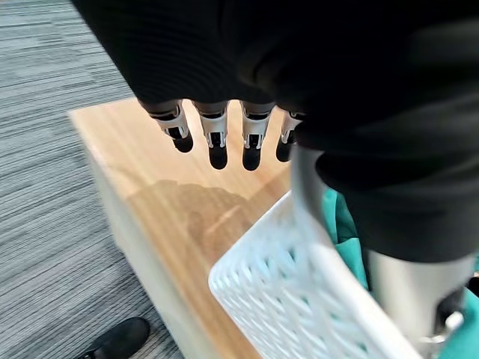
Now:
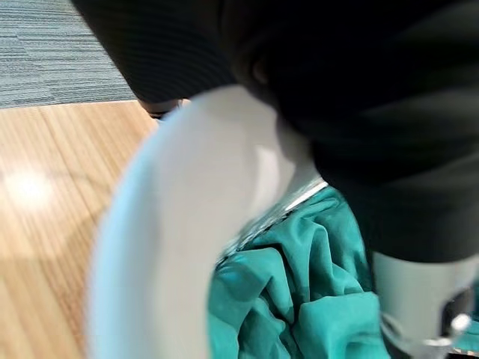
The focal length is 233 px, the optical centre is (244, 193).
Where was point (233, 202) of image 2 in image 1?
hidden
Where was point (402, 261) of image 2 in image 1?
on the gripper
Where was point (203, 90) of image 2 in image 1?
on the gripper
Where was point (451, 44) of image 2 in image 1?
on the gripper
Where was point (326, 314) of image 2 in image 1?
hidden
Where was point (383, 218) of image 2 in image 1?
on the gripper
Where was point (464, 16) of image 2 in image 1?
on the gripper
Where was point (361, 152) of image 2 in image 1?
on the gripper
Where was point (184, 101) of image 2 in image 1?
on the gripper
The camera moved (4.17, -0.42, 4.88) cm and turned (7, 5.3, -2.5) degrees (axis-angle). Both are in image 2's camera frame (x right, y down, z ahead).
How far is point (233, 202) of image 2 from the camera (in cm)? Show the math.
Match in image 1: hidden, so can't triangulate
Estimated depth ≈ 6.7 cm
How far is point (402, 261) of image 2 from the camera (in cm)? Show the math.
Match in image 1: it moves with the camera, so can't triangulate
Estimated depth ≈ 6.4 cm
